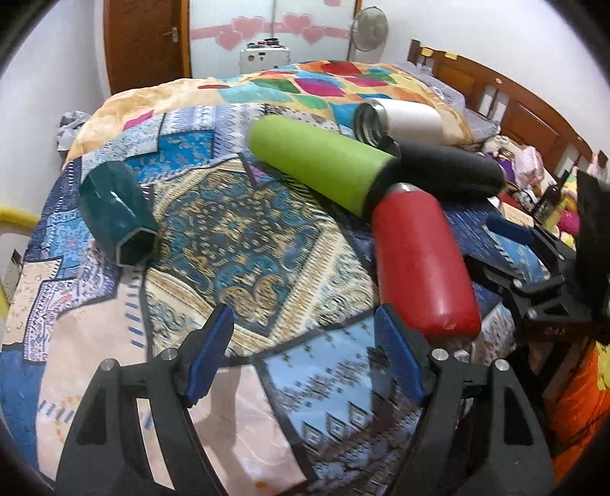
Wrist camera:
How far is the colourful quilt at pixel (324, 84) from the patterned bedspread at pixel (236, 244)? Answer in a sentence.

The segment joining the colourful quilt at pixel (324, 84) and the patterned bedspread at pixel (236, 244) has a length of 76 centimeters.

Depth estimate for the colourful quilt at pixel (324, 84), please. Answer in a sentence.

The distance between the lens and the colourful quilt at pixel (324, 84) is 68 centimeters.

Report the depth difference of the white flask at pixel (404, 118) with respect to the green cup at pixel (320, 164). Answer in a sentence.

The camera's distance to the white flask at pixel (404, 118) is greater than its distance to the green cup at pixel (320, 164) by 6 centimeters.

